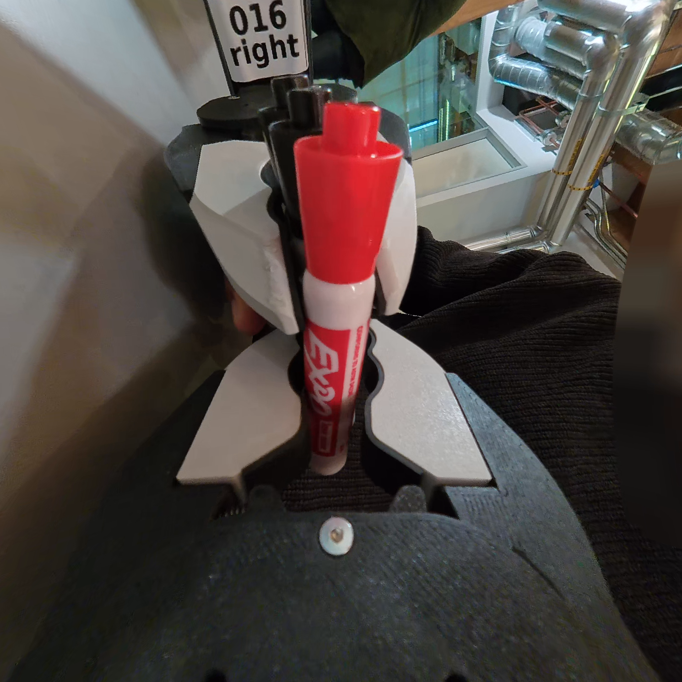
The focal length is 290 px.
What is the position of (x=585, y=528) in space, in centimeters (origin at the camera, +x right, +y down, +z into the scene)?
(15.9, 12.2, 18.6)

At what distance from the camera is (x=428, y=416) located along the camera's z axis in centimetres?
7.8

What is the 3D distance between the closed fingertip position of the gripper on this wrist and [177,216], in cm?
9.7

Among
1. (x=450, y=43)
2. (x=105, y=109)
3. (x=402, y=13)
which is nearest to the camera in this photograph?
(x=105, y=109)

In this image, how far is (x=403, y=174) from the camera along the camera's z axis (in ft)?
0.287

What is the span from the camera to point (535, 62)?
2.688m

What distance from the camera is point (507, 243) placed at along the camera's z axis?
300.2cm

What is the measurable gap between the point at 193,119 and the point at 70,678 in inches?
9.42

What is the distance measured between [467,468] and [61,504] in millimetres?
103

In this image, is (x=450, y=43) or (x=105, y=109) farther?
(x=450, y=43)

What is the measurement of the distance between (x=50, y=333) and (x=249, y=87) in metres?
0.147

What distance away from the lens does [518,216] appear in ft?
9.937

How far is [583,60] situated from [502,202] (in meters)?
1.068

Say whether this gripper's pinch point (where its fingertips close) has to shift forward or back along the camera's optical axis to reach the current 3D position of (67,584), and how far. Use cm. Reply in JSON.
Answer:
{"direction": "back", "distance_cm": 9.7}

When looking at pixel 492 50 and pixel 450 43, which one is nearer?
pixel 492 50

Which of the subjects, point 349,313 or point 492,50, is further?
point 492,50

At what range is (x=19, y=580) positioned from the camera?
0.210 ft

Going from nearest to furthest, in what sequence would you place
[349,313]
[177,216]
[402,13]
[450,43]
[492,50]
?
1. [349,313]
2. [177,216]
3. [402,13]
4. [492,50]
5. [450,43]

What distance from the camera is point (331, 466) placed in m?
0.110

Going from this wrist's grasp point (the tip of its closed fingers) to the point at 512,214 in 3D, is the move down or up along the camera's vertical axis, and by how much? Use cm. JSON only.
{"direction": "up", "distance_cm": 132.3}

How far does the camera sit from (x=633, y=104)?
187.3 centimetres

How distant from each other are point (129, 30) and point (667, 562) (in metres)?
0.406

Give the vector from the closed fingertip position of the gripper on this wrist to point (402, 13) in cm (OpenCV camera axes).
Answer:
(28.7, -151.4, 118.7)

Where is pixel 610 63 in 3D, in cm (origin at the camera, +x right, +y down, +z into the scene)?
(173.6, -178.7, 184.4)

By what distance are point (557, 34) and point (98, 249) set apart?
3.560 metres

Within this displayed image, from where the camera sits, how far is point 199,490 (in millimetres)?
61

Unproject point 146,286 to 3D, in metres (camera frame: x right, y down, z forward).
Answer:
(-0.079, -0.022, 0.117)
